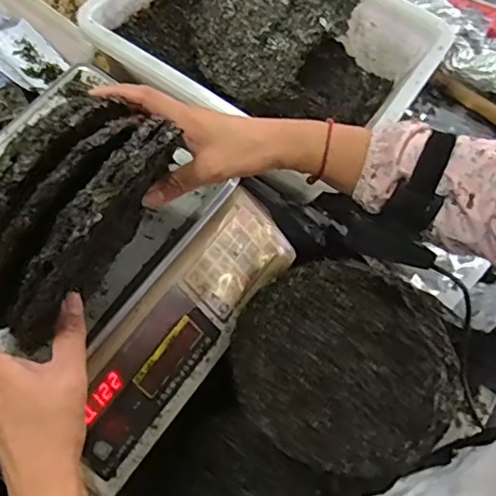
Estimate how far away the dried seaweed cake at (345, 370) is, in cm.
57.1
